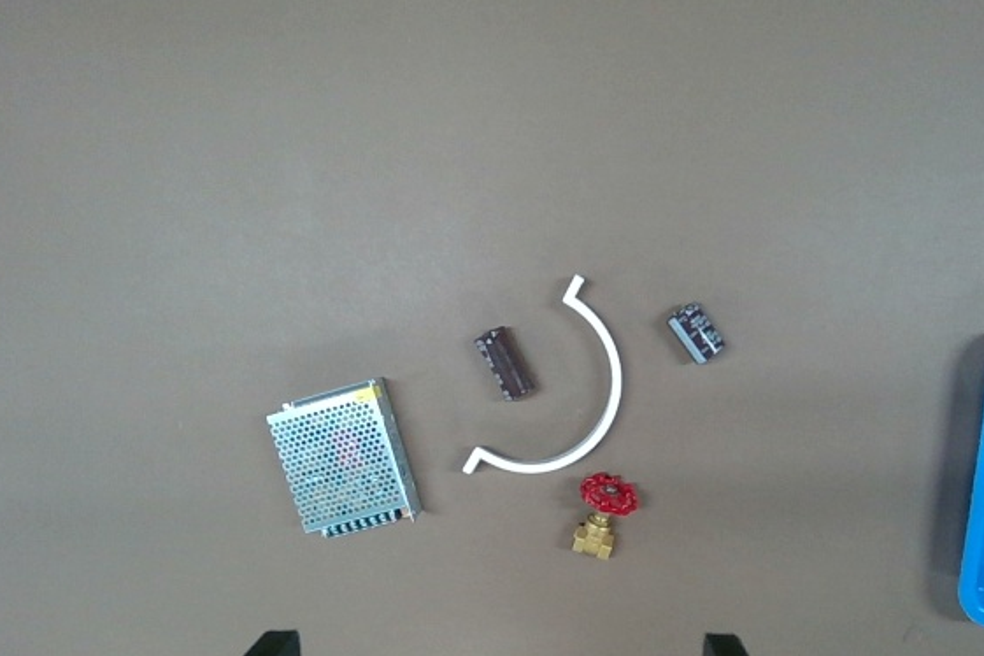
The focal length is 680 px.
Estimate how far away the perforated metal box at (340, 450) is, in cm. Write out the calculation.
Actual size: about 12.4 cm
Endpoints: (323, 394), (364, 528)
Apparent size = sqrt((364 - 323)^2 + (528 - 394)^2) = 140 px
Depth = focal length * actual size / apparent size = 680 * 12.4 / 140 = 60.2 cm
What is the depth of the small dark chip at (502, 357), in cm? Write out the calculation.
Actual size: about 6.2 cm
Endpoints: (489, 332), (523, 396)
Apparent size = sqrt((523 - 489)^2 + (396 - 332)^2) = 72 px
Depth = focal length * actual size / apparent size = 680 * 6.2 / 72 = 58.6 cm
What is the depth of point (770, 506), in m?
0.618
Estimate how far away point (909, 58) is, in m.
0.560
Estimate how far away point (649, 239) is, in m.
0.589
